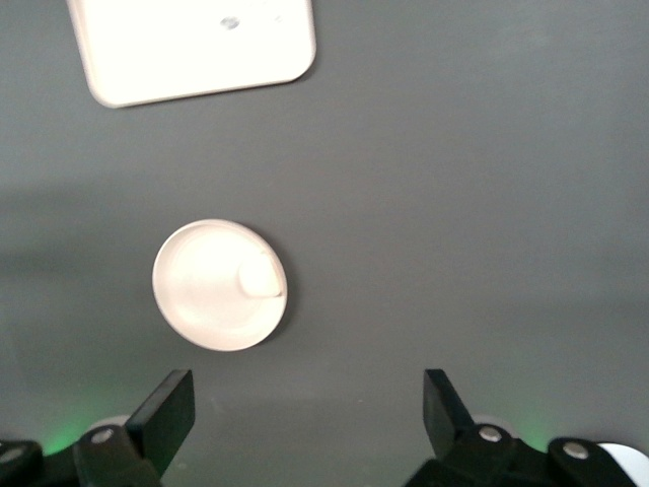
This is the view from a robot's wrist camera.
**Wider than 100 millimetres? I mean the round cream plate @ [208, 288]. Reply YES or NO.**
YES.

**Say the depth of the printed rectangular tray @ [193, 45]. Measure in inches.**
20 inches.

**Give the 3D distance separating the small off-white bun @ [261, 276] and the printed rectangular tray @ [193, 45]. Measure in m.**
0.31 metres.

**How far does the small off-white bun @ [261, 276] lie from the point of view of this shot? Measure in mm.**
553 millimetres.

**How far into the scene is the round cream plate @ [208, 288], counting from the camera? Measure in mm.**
579 millimetres.

